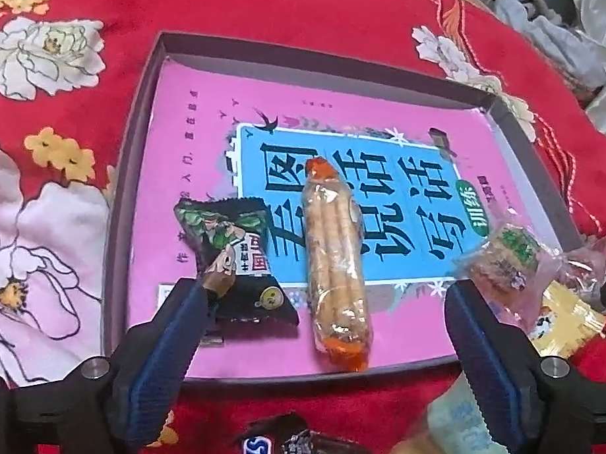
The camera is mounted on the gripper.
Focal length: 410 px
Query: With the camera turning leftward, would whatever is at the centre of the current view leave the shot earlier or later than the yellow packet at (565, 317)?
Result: later
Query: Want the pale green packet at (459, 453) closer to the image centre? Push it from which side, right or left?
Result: right
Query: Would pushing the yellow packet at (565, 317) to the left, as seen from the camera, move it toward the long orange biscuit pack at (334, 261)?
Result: yes
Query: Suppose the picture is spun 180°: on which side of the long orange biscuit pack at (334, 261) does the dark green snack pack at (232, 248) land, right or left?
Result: right
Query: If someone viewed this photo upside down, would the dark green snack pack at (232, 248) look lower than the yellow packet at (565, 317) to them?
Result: yes
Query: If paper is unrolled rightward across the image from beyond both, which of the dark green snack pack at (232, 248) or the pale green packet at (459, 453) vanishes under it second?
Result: the pale green packet
